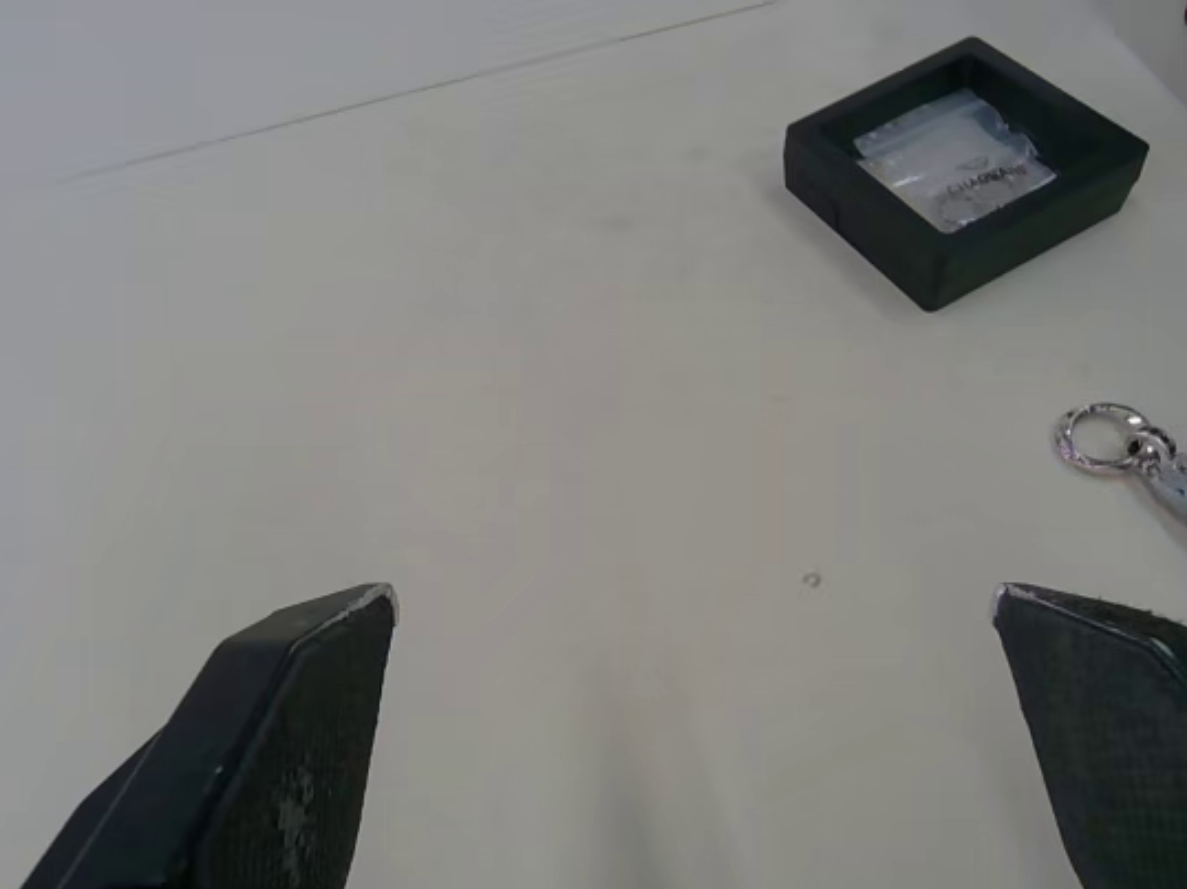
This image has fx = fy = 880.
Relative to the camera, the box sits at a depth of 22 centimeters.
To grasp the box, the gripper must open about 7 centimeters.
